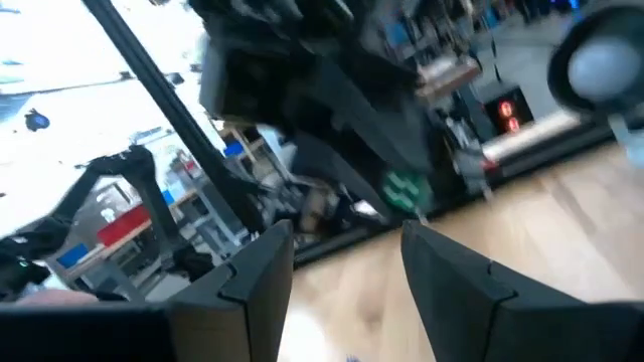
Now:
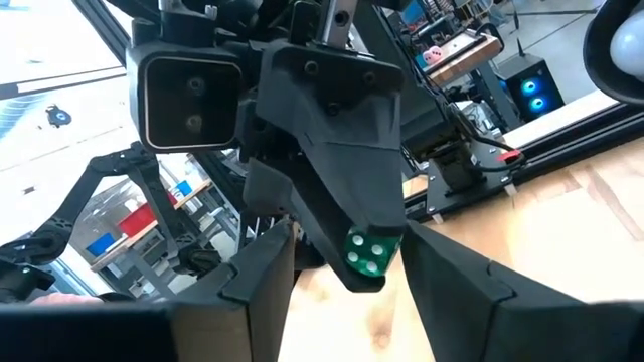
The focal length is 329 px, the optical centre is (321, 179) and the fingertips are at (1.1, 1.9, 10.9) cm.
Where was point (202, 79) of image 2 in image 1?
[263, 69]
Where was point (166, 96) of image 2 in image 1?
[237, 79]
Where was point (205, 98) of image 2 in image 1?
[264, 83]
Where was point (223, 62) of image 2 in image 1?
[280, 57]
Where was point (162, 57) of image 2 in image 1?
[239, 49]
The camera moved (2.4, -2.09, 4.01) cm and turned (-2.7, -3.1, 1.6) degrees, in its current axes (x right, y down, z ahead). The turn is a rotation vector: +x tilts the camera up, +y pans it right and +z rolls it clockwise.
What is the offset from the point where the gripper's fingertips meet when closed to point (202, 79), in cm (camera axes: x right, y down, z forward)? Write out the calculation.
Same point in image 1: (263, 69)
Lens distortion: small
Corrected for the turn = (263, 69) rotated by (2.7, 3.1, -1.6) degrees = (277, 54)
Disparity in x = 277 − 202 = 75 px
Pixels from centre = 277 − 321 = -44 px
Depth = (focal length × move right − pixels from centre × move ahead) / disparity = (329 × 2.4 − (-44) × 4.01) / 75 = (789.6 − (-176.44)) / 75 = 966.04 / 75 = 12.9 cm
Right of the camera = (x − centre x) × depth / focal length = (202 − 321) × 12.9 / 329 = -4.7 cm
Down from the camera = (y − centre y) × depth / focal length = (79 − 179) × 12.9 / 329 = -3.9 cm
From the fingertips = (right, down, depth) − fingertips = (-4.7, -3.9, 12.9) − (1.1, 1.9, 10.9) = (-5.8, -5.8, 2.0) cm
Between the fingers? no
